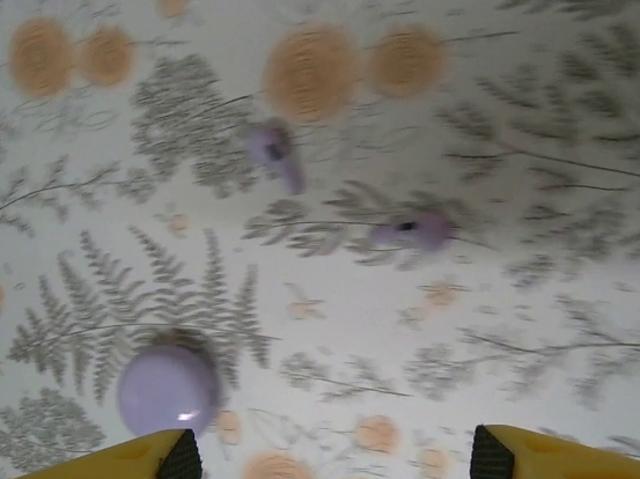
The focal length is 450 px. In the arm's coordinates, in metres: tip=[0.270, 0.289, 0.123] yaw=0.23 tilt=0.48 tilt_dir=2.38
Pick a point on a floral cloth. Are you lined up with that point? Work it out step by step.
Floral cloth: at (339, 334)
Where the gripper would land: (401, 347)
Gap right in the image ≈ -0.027 m
Gap up in the image ≈ 0.005 m
Image right, in the arm's axes = (cos(yaw), sin(yaw)) = (cos(0.23), sin(0.23)) = (0.974, 0.228)
Image up, in the arm's axes = (-sin(yaw), cos(yaw)) = (-0.228, 0.974)
Move = gap right × image right + gap up × image up = -0.027 × (0.974, 0.228) + 0.005 × (-0.228, 0.974) = (-0.027, -0.001) m
Goal = tip + move = (0.270, 0.289) + (-0.027, -0.001) = (0.243, 0.288) m
Distance to move = √((-0.027)² + (-0.001)²) = 0.027 m
Lined up (within 0.02 m)? 0.027 ≥ 0.02, so no
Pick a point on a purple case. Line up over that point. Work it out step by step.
Purple case: at (168, 389)
Where the gripper would land: (401, 347)
Gap right in the image ≈ -0.105 m
Gap up in the image ≈ -0.020 m
Image right, in the arm's axes = (cos(yaw), sin(yaw)) = (cos(0.23), sin(0.23)) = (0.974, 0.228)
Image up, in the arm's axes = (-sin(yaw), cos(yaw)) = (-0.228, 0.974)
Move = gap right × image right + gap up × image up = -0.105 × (0.974, 0.228) + (-0.020) × (-0.228, 0.974) = (-0.098, -0.043) m
Goal = tip + move = (0.270, 0.289) + (-0.098, -0.043) = (0.172, 0.246) m
Distance to move = √((-0.098)² + (-0.043)²) = 0.107 m
Lined up before moving (within 0.02 m)? 0.107 ≥ 0.02, so no
